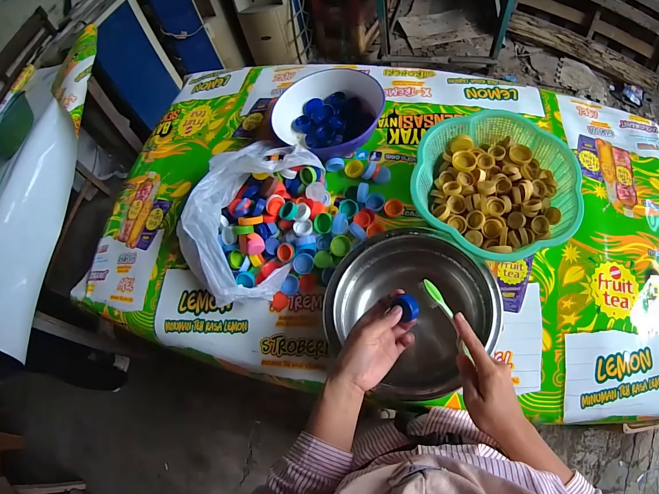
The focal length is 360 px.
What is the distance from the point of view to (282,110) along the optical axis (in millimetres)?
637

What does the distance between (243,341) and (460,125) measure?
0.496 metres

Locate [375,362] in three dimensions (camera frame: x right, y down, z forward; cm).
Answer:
(4.8, 12.8, 37.8)

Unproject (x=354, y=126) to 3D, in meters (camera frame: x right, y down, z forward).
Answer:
(0.039, -0.227, 0.648)

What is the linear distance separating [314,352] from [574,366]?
1.288 feet

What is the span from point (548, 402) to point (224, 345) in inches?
20.08

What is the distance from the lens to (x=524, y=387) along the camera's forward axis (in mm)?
418

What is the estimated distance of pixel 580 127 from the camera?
1.837 feet

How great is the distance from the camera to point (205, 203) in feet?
1.851

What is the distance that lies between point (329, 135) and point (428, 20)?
1897 mm

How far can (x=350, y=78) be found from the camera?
663mm

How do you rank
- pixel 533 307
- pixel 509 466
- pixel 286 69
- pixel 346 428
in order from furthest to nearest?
pixel 286 69 > pixel 533 307 > pixel 346 428 > pixel 509 466

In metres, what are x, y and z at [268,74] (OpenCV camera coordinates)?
(-0.177, -0.424, 0.807)

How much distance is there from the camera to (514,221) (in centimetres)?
48.1

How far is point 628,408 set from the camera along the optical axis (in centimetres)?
35.1

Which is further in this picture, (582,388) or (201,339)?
(201,339)

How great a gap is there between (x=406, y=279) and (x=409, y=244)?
2.04 inches

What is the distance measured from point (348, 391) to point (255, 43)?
2.032m

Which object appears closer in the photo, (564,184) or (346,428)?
(346,428)

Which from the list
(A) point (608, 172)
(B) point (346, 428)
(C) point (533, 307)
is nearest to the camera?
(B) point (346, 428)

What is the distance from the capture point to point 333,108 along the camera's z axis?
2.188 feet

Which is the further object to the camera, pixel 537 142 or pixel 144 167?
pixel 144 167

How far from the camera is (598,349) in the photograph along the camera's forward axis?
39.8 cm
